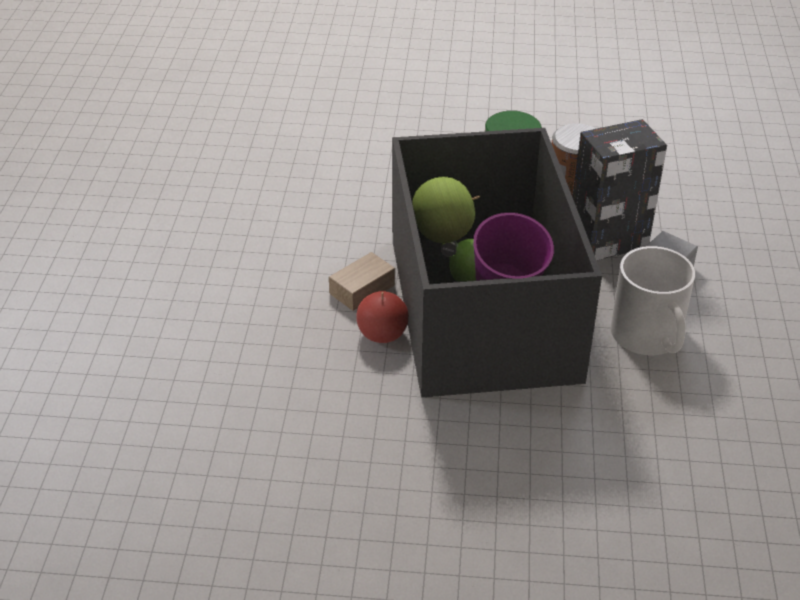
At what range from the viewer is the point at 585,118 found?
186.3 cm

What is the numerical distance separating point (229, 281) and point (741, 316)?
66.6cm

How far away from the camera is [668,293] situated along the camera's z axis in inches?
54.88

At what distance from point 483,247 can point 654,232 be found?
14.80 inches

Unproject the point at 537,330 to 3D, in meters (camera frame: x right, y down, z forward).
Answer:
(0.157, 0.035, 1.354)

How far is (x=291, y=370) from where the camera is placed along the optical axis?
4.719 feet

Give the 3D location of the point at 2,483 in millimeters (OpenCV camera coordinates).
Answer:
(-438, 202, 1304)

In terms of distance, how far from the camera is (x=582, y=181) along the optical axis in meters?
1.556

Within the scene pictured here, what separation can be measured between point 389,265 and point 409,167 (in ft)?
0.428

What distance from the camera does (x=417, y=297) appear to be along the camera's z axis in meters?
1.359

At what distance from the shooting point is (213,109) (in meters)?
1.879

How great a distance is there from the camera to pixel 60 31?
2066 millimetres

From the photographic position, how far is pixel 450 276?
156.8 cm

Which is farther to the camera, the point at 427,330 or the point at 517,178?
the point at 517,178

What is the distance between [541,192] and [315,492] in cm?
51.7

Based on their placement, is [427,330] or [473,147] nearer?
[427,330]

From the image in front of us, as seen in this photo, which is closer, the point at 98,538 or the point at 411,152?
the point at 98,538

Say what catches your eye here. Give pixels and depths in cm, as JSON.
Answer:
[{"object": "mug", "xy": [648, 310], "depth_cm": 141.4}, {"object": "cup", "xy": [511, 248], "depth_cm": 139.2}]
